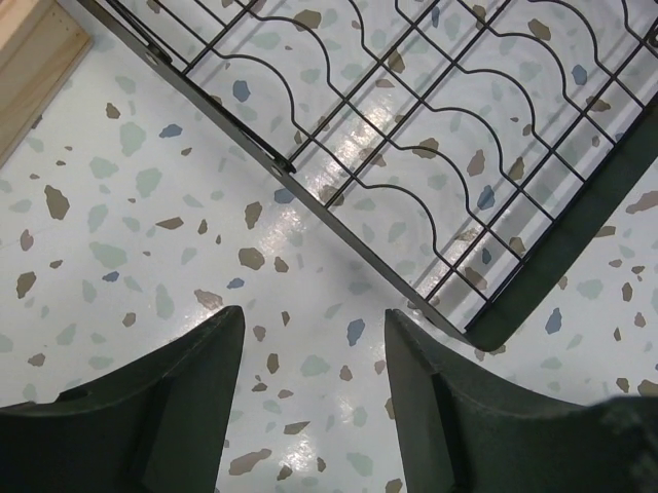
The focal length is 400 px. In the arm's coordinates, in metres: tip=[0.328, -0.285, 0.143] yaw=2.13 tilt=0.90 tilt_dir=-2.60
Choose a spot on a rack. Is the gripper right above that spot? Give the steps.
Rack: pixel (467, 139)
Going straight down, the gripper lands at: (316, 296)
Error right in the image ≈ 0.109 m
Error up in the image ≈ 0.115 m
Image right, in the arm's axes = (cos(yaw), sin(yaw)) = (cos(2.13), sin(2.13)) = (-0.531, 0.848)
Image up, in the arm's axes = (-sin(yaw), cos(yaw)) = (-0.848, -0.531)
Move = error right × image right + error up × image up = 0.109 × (-0.531, 0.848) + 0.115 × (-0.848, -0.531) = (-0.155, 0.031) m
Target = tip + move = (0.328, -0.285) + (-0.155, 0.031) = (0.173, -0.254) m
Distance to move = √((-0.155)² + 0.031²) = 0.158 m
Lined up (within 0.02 m)? 0.158 ≥ 0.02, so no
